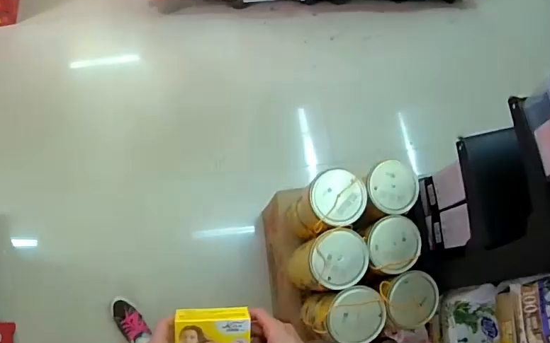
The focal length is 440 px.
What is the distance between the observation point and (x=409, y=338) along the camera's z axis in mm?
1245

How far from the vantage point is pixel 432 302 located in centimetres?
99.5

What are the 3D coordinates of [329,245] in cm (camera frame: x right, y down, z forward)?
(13.0, 17.3, 99.9)

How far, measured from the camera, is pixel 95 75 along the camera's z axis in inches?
70.65

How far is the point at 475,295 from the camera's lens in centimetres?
91.2

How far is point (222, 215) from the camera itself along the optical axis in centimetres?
205.4

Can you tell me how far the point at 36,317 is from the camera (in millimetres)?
1310

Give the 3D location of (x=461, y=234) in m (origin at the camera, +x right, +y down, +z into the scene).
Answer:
(0.451, 0.168, 0.980)

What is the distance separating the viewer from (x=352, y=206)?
1.028 metres

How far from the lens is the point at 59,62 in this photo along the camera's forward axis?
1.705 meters

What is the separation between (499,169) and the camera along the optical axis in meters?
0.807
